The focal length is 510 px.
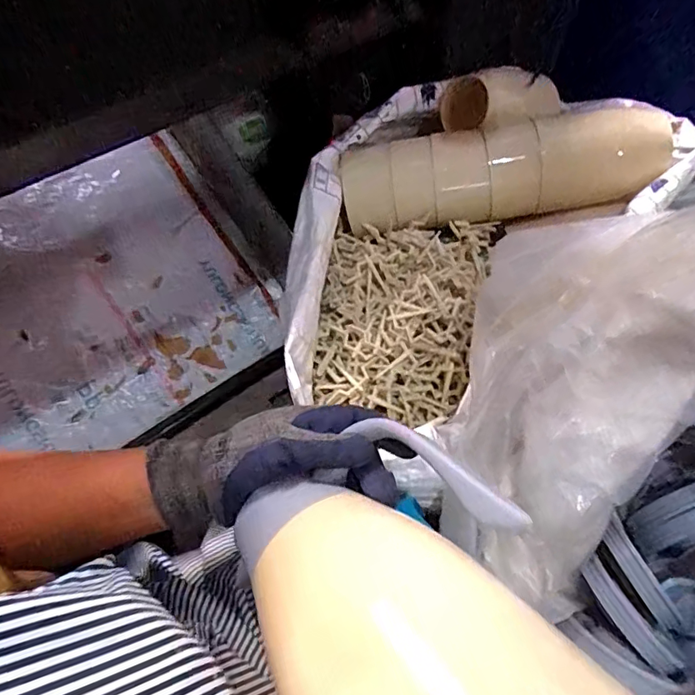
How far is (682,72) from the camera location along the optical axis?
944mm

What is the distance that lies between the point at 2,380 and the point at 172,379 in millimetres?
271

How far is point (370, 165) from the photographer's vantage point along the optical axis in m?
0.797

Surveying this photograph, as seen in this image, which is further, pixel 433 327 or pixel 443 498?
pixel 433 327

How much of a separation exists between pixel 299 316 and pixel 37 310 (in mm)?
544

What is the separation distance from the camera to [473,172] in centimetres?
76.5

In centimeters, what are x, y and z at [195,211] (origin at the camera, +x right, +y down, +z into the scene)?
(-30.7, -27.5, 101.9)

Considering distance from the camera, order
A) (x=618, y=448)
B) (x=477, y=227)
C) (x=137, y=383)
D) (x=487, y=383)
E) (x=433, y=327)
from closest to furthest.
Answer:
1. (x=618, y=448)
2. (x=487, y=383)
3. (x=433, y=327)
4. (x=477, y=227)
5. (x=137, y=383)

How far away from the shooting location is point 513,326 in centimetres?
58.0

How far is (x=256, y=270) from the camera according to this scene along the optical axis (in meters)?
1.035

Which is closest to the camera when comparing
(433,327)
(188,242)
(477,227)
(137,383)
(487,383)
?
(487,383)

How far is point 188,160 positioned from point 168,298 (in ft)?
1.060

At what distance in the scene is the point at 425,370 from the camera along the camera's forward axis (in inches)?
26.82

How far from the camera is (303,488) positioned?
1.135 feet

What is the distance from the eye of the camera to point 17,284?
35.25 inches

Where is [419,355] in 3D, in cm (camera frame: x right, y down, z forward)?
(9.8, 1.1, 68.7)

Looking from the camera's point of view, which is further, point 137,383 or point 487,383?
point 137,383

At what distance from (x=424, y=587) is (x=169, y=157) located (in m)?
1.022

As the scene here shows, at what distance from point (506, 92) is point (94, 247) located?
30.96 inches

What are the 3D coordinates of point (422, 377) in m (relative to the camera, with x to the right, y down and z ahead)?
(0.101, 0.039, 0.674)

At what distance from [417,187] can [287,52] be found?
0.865 feet

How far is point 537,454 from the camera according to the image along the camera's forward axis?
52.9 centimetres

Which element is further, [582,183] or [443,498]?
[582,183]
